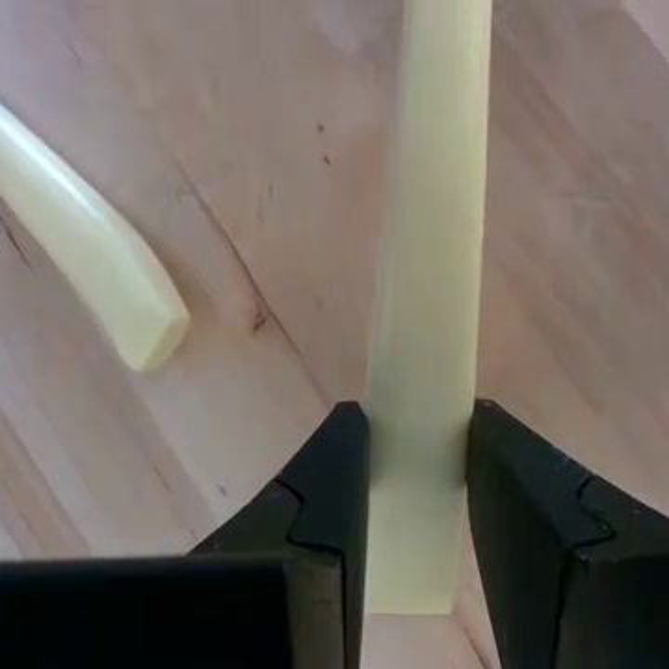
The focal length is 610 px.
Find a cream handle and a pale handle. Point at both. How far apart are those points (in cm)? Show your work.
Cream handle: at (419, 402), depth ≈ 10.3 cm
Pale handle: at (101, 253), depth ≈ 14.1 cm
Difference across the image ≈ 7.7 cm
Depth difference = 14.1 − 10.3 = 3.8 cm
Total distance = √(difference across the image² + depth difference²) = √(7.7² + 3.8²) = 8.6 cm
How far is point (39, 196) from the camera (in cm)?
14.6
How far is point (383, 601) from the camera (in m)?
0.117
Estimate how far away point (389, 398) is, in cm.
10.3
